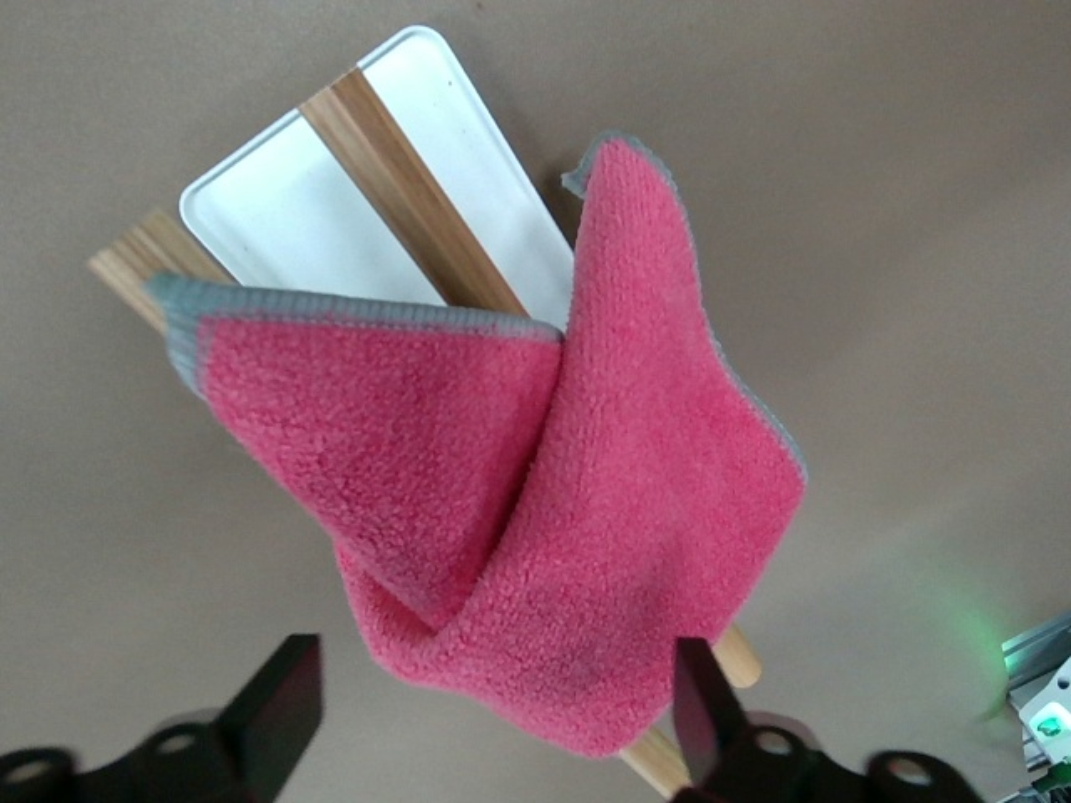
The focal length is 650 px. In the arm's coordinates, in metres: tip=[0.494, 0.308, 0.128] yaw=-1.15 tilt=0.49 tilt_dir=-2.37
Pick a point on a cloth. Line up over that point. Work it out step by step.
Cloth: pixel (544, 502)
Going straight down, the gripper lands at: (500, 653)
Offset right in the picture ~ 0.013 m
Offset up in the picture ~ 0.042 m
Picture right, in the arm's axes = (cos(yaw), sin(yaw)) = (cos(-1.15), sin(-1.15)) = (0.408, -0.913)
Picture up, in the arm's axes = (-sin(yaw), cos(yaw)) = (0.913, 0.408)
Move = offset right * picture right + offset up * picture up = 0.013 * (0.408, -0.913) + 0.042 * (0.913, 0.408) = (0.044, 0.005) m
New position = tip + move = (0.494, 0.308) + (0.044, 0.005) = (0.538, 0.313) m
Length of the move = sqrt(0.044**2 + 0.005**2) = 0.044 m
Already lined up (within 0.02 m)? 0.044 >= 0.02, so no
